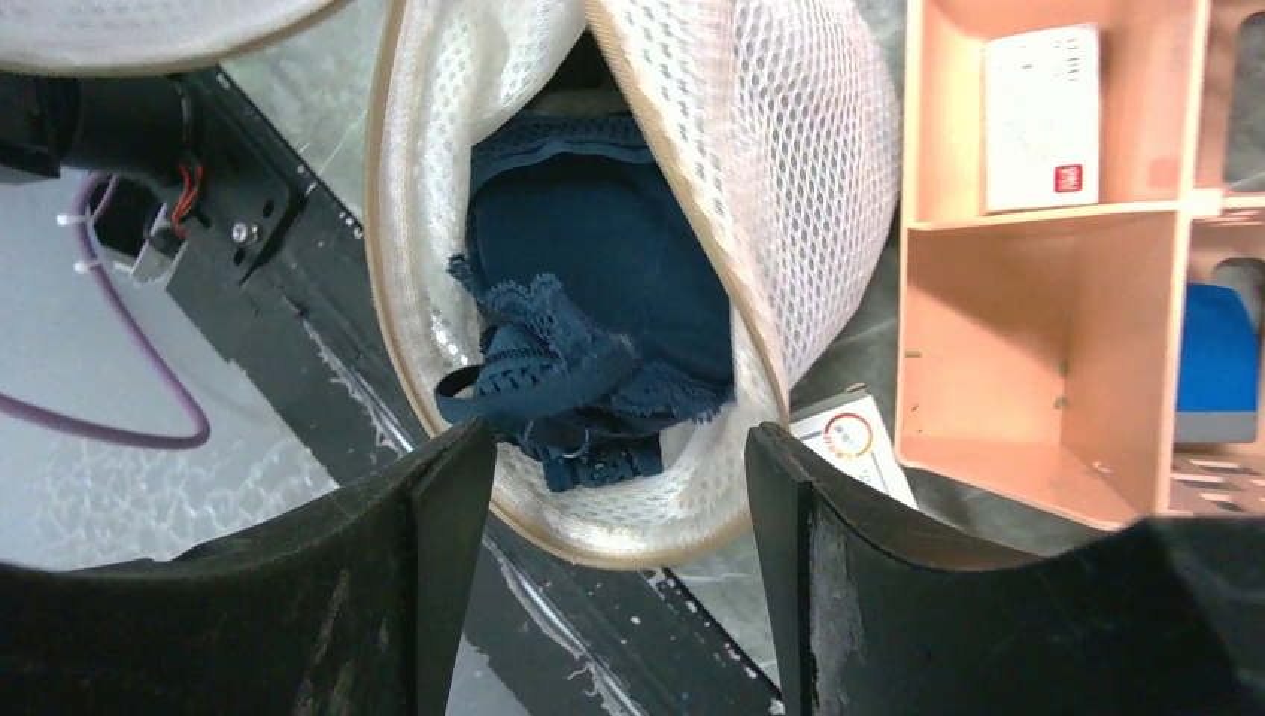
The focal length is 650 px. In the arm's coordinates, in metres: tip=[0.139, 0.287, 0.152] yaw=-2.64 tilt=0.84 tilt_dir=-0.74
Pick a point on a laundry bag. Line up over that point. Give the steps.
Laundry bag: at (752, 78)
Going straight down, the gripper lands at: (639, 425)
Offset right in the image ≈ 0.025 m
Offset up in the image ≈ 0.083 m
Image right, in the arm's axes = (cos(yaw), sin(yaw)) = (cos(-2.64), sin(-2.64)) = (-0.877, -0.481)
Image up, in the arm's axes = (-sin(yaw), cos(yaw)) = (0.481, -0.877)
Move = offset right × image right + offset up × image up = 0.025 × (-0.877, -0.481) + 0.083 × (0.481, -0.877) = (0.018, -0.085) m
New position = tip + move = (0.139, 0.287) + (0.018, -0.085) = (0.157, 0.202) m
Distance to move = √(0.018² + (-0.085)²) = 0.087 m
Lined up before moving (within 0.02 m)? 0.087 ≥ 0.02, so no
